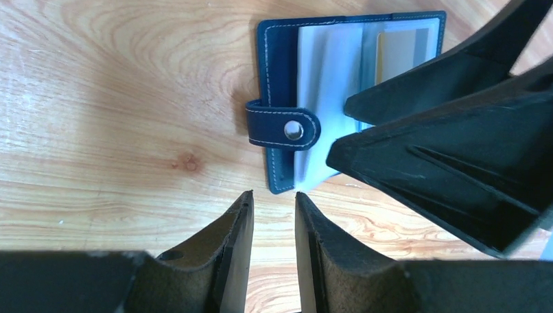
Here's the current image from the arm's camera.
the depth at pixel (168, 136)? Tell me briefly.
It's about 151 millimeters away.

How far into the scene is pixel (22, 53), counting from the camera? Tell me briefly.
Looks like 114 millimeters.

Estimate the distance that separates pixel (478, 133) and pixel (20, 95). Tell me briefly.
Somewhere around 178 millimeters.

